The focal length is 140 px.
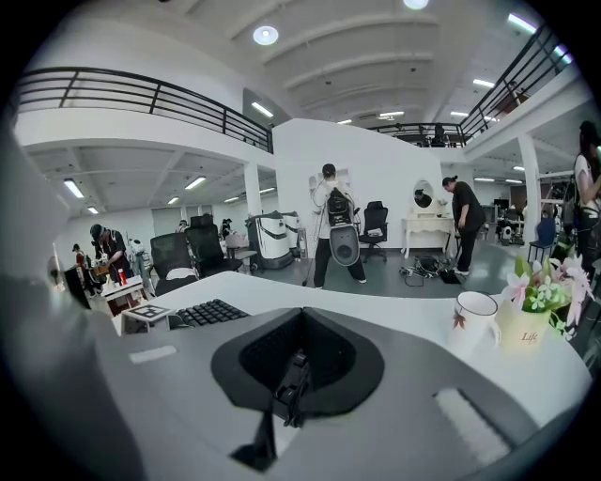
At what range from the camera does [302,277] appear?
2198 millimetres

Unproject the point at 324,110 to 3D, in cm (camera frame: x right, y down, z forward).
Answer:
(93.8, -560.0, 491.2)

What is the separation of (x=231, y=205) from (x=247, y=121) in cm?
375.4

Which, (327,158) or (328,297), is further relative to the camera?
(327,158)

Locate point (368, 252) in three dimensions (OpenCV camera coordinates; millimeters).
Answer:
(1274, 273, 2598)

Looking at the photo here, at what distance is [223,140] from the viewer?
2.207 metres

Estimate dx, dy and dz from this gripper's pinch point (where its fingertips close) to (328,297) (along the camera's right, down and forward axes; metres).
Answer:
(0.084, 0.129, 0.306)

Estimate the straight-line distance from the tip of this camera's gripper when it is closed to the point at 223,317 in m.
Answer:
0.292

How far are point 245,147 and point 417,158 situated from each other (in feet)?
11.874

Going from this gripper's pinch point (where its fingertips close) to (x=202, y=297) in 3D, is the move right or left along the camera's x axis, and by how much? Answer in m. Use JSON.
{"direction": "left", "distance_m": 0.356}

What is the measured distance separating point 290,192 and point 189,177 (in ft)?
9.458

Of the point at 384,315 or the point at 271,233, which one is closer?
the point at 384,315

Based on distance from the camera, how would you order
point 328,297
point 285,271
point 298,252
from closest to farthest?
point 328,297 → point 285,271 → point 298,252

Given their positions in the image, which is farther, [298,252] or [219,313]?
[298,252]

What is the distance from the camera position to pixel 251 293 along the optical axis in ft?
1.532

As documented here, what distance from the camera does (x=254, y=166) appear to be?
296.7cm

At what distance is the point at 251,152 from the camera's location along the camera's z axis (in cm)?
282.0

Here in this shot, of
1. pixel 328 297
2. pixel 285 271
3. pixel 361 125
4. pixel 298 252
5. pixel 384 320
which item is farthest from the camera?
pixel 361 125

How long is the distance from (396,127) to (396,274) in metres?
4.282

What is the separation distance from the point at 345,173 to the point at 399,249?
1988 mm

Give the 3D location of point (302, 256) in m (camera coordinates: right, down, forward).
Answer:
(-0.003, 0.415, 3.105)

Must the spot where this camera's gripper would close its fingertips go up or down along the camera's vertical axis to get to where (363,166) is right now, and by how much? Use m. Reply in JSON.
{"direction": "up", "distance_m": 1.546}

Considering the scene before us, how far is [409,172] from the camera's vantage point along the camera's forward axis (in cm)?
229.0

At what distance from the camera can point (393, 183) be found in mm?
2469

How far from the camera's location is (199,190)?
14.327ft

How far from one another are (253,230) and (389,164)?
299.8cm

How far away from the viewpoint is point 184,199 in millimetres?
4546
